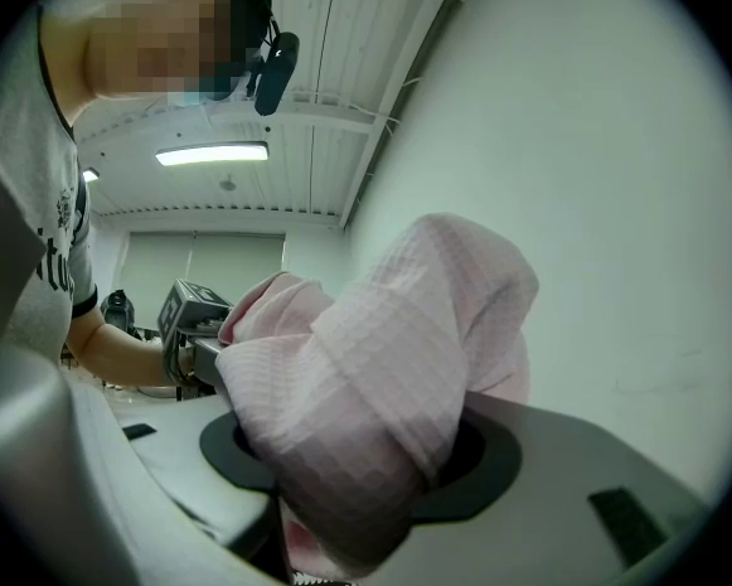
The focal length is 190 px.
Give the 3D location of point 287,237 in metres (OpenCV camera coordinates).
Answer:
(-1.409, -0.990, 3.167)

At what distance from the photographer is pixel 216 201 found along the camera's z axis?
256.2 cm

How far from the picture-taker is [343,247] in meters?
3.386

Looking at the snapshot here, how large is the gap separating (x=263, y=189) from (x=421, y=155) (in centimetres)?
254.7

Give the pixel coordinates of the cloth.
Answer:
[372,401]

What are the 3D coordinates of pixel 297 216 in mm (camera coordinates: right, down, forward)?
(-1262, -1418, 3217)

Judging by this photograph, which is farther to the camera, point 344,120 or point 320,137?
point 320,137

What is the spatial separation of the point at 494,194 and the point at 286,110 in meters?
1.808

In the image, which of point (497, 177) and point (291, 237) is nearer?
point (497, 177)

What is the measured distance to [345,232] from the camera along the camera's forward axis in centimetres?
349.3

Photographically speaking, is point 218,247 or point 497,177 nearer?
point 497,177

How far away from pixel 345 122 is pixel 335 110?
0.175 meters

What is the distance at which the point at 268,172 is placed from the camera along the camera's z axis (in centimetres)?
211.7

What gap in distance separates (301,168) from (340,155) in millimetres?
566

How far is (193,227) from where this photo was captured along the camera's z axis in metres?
2.704

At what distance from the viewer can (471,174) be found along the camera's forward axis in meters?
0.642

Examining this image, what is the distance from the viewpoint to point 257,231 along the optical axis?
10.144ft

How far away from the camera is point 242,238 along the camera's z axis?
3097mm
